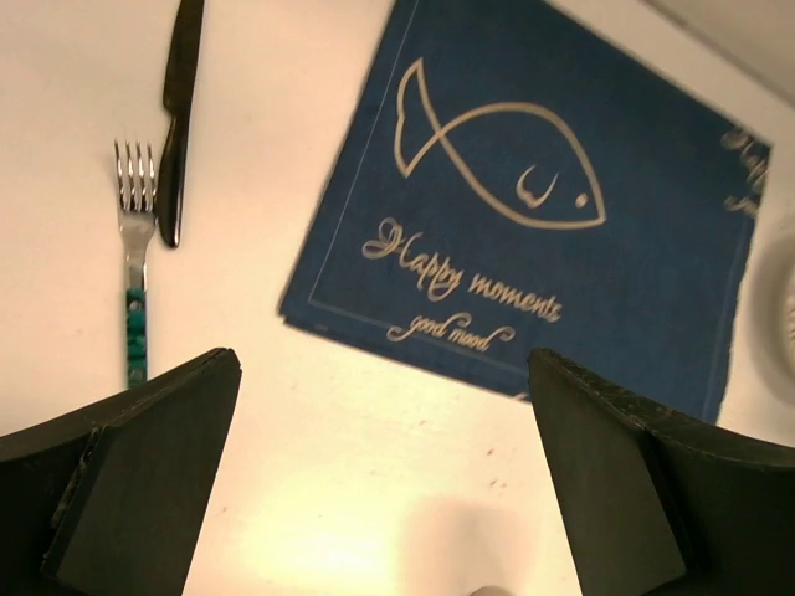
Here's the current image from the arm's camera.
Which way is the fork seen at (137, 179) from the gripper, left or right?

Going by the photo, left.

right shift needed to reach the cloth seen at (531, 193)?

Yes

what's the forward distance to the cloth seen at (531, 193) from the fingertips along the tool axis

11.0 inches or so.

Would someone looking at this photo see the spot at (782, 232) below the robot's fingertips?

No.

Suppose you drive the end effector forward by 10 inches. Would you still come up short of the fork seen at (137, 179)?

No

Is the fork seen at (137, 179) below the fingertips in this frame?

No.

